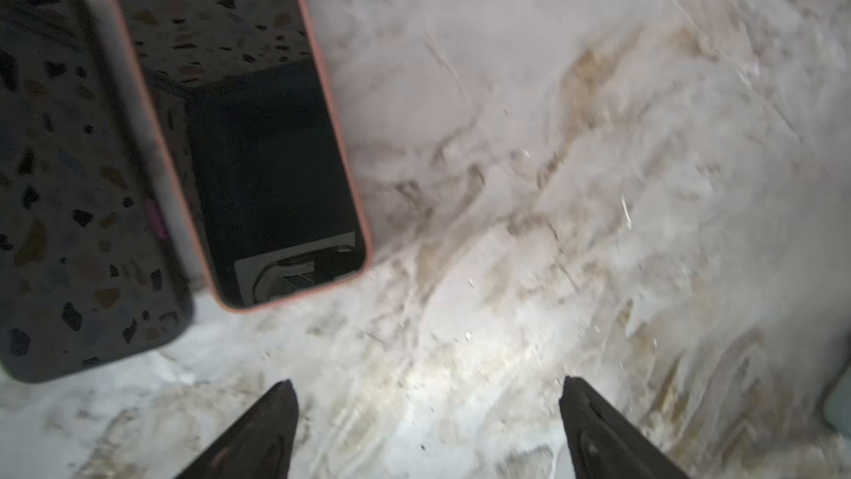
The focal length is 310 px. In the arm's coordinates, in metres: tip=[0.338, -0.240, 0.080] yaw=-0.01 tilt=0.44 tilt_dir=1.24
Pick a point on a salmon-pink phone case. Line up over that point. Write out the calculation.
Salmon-pink phone case: at (155, 114)
Going straight down, the gripper lands at: (407, 318)
Offset right in the image ≈ -0.107 m
Offset up in the image ≈ 0.092 m
Image right, in the arm's axes = (cos(yaw), sin(yaw)) = (cos(-0.01), sin(-0.01)) = (1.000, -0.010)
Image up, in the arm's axes = (-sin(yaw), cos(yaw)) = (0.010, 1.000)
Move = offset right × image right + offset up × image up = -0.107 × (1.000, -0.010) + 0.092 × (0.010, 1.000) = (-0.106, 0.093) m
New position = tip + move = (0.338, -0.240) + (-0.106, 0.093) = (0.232, -0.147) m
Length of the move = √((-0.106)² + 0.093²) = 0.141 m
Lined up before the move (within 0.02 m)? 0.141 ≥ 0.02, so no
